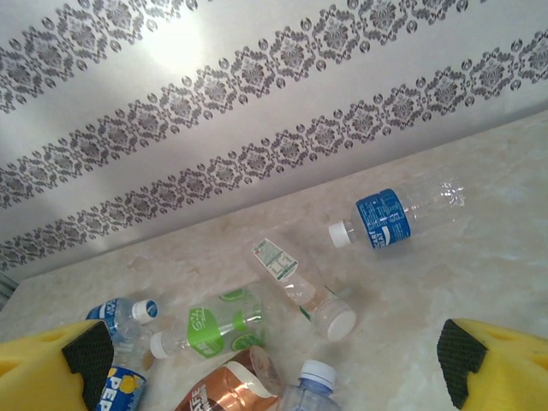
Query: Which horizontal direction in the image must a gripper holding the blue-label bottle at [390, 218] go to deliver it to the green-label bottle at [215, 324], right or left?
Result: left
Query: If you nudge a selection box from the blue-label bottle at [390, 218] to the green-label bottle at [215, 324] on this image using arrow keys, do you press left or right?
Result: left
